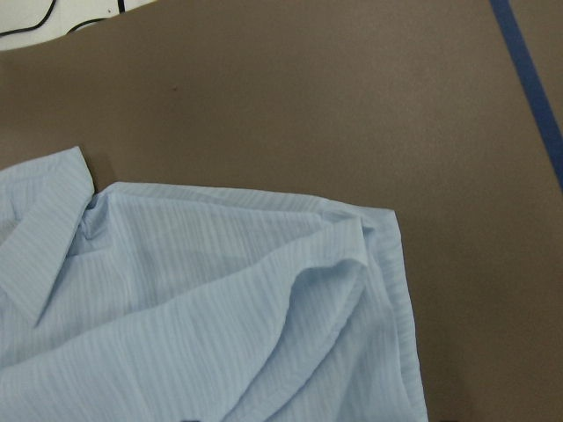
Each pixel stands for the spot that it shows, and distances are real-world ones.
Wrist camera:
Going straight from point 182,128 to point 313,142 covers 3.6 in.
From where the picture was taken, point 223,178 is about 10.4 in away.
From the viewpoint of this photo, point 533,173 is 8.7 in away.
